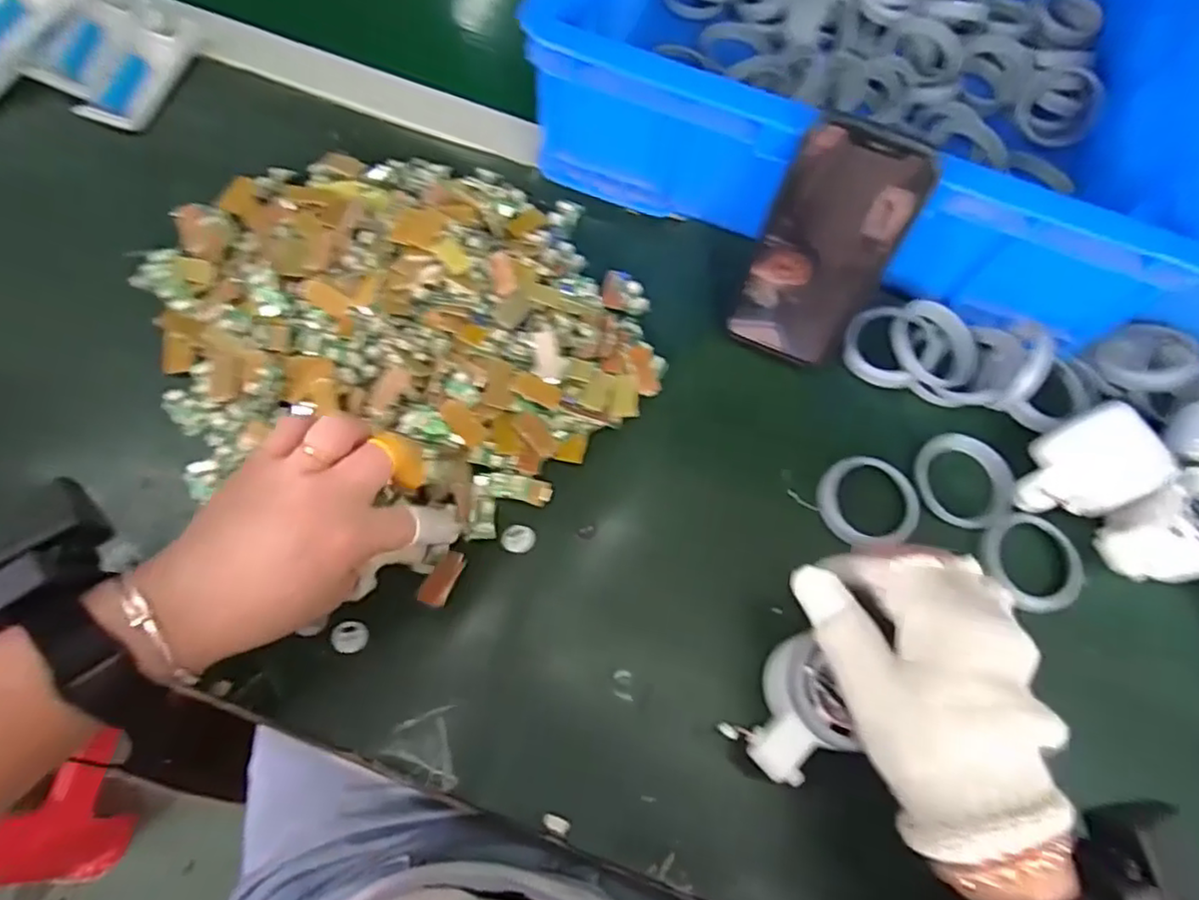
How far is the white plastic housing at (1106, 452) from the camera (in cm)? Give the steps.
Edges: (1014, 504), (1156, 433)
Actual span parallel to the image plane ≈ 9.6 cm
Apparent span = √((1156 − 1014)² + (504 − 433)²) = 159 px
Focal length ≈ 660 px
Depth = focal length × actual span / apparent span = 660 × 9.6 / 159 = 39.8 cm
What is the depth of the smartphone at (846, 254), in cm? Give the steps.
Edges: (884, 129), (777, 354)
Actual span parallel to the image plane ≈ 14.9 cm
Apparent span = √((884 − 777)² + (354 − 129)²) = 249 px
Depth = focal length × actual span / apparent span = 660 × 14.9 / 249 = 39.5 cm
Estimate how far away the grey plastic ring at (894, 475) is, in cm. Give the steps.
Edges: (816, 503), (921, 504)
Actual span parallel to the image plane ≈ 6.5 cm
Apparent span = √((921 − 816)² + (504 − 503)²) = 105 px
Depth = focal length × actual span / apparent span = 660 × 6.5 / 105 = 40.9 cm
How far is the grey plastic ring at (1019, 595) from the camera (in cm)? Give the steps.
Edges: (997, 520), (1069, 606)
Actual span parallel to the image plane ≈ 6.8 cm
Apparent span = √((1069 − 997)² + (606 − 520)²) = 112 px
Depth = focal length × actual span / apparent span = 660 × 6.8 / 112 = 40.1 cm
